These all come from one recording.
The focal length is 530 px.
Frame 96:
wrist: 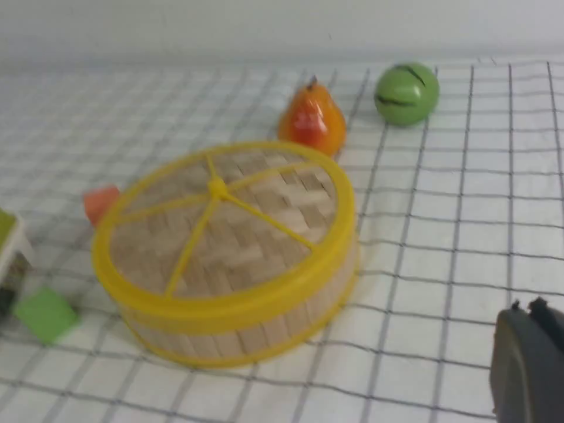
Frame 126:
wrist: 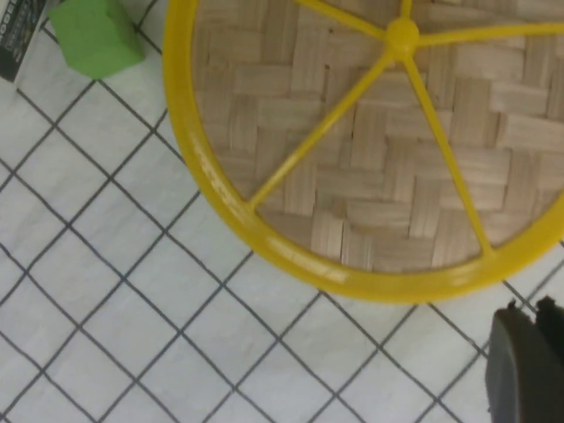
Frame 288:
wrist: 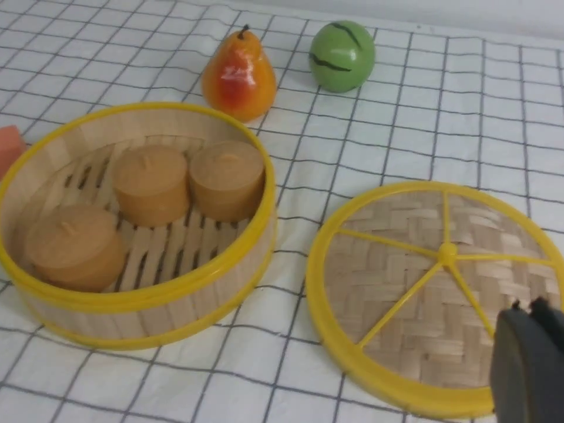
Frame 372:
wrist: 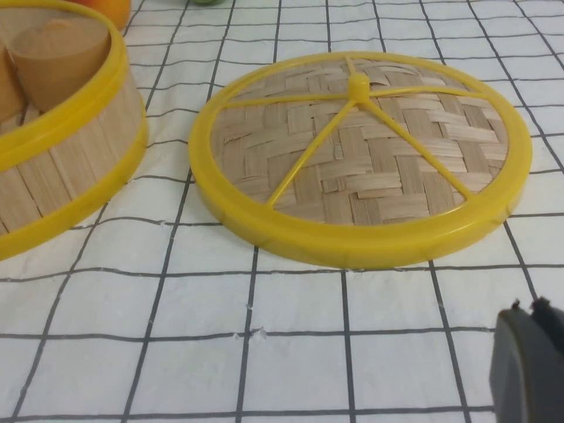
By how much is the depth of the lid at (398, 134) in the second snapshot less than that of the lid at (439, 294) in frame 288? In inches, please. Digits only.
6.1

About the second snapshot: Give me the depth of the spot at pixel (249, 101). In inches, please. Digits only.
10.2

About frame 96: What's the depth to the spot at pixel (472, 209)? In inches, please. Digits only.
20.4

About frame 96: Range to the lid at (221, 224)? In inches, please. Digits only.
17.0

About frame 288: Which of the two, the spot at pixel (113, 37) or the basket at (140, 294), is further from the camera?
spot at pixel (113, 37)

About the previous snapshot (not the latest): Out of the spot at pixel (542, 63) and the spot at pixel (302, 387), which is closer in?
spot at pixel (302, 387)

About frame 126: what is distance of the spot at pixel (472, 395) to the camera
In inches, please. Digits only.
12.7

